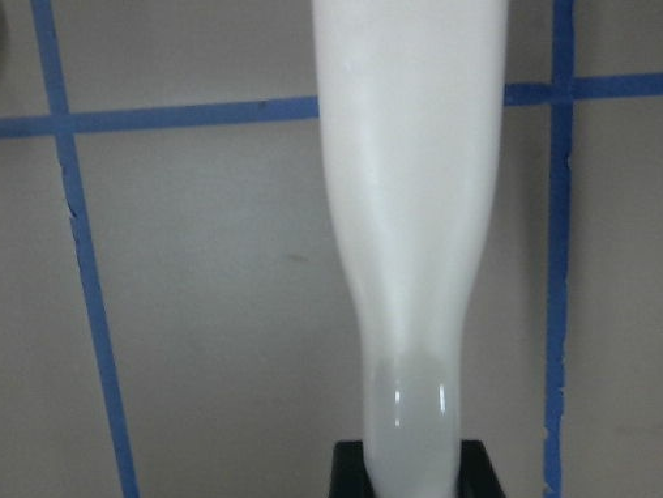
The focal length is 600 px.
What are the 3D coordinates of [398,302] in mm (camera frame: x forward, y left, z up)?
(140, -16, -13)

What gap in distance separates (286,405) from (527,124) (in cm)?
19.2

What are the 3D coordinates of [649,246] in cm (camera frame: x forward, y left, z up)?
(28.2, -15.3, 0.1)

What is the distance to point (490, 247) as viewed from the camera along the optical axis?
29.1cm

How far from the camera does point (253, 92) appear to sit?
0.982 feet

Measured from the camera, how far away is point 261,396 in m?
0.332

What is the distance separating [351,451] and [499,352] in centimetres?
17.4

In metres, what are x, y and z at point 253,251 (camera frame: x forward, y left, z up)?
(0.317, 0.040, -0.001)

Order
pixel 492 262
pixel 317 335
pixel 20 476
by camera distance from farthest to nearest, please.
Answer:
pixel 20 476 > pixel 317 335 > pixel 492 262

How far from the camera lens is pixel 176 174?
1.029 ft

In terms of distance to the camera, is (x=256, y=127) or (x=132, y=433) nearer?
(x=256, y=127)

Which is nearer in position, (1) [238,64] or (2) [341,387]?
(1) [238,64]

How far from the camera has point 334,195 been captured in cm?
14.9

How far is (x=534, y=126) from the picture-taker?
276mm

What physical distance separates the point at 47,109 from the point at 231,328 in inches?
5.74

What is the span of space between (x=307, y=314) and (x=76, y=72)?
0.167 m

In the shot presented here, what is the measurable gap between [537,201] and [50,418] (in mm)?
303

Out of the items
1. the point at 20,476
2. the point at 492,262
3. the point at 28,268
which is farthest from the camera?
the point at 20,476

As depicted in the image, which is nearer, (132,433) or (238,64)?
(238,64)

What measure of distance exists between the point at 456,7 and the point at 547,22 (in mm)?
162

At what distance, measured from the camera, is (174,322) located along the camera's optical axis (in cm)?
33.5

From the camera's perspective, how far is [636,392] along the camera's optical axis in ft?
0.983

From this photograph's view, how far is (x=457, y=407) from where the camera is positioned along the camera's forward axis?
0.143 meters
